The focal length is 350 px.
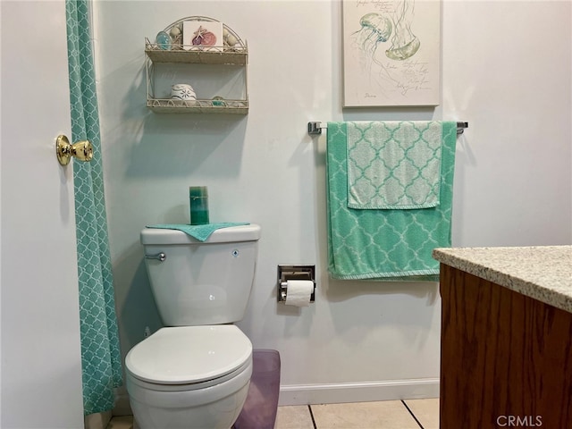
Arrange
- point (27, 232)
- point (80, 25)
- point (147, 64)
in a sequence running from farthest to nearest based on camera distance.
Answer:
point (147, 64) → point (80, 25) → point (27, 232)

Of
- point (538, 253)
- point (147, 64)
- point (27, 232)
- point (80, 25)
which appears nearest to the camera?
point (27, 232)

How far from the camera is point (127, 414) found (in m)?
1.50

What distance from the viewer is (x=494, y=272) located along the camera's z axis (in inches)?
23.0

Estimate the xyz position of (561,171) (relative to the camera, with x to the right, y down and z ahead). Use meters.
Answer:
(1.27, -0.20, 1.61)

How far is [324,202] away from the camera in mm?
1538

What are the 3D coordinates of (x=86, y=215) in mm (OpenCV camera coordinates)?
(-666, 4, 1163)

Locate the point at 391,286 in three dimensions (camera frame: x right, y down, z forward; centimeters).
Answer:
(48, 33, 159)

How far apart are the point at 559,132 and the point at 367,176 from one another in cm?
94

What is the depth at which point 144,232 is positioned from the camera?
4.27 ft

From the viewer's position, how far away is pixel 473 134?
1569 millimetres

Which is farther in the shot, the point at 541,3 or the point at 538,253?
the point at 541,3

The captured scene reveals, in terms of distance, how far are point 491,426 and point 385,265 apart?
0.90m

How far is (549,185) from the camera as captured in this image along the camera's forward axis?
63.5 inches

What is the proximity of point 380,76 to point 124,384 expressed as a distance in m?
1.69

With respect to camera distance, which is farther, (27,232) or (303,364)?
(303,364)

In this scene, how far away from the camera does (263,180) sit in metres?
1.52

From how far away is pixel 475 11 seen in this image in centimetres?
153

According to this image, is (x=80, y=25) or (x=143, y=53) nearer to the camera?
(x=80, y=25)

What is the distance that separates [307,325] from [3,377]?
1.22 m

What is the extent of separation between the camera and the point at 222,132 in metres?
1.49

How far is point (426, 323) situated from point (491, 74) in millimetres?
1159

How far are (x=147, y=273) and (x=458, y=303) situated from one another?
108cm
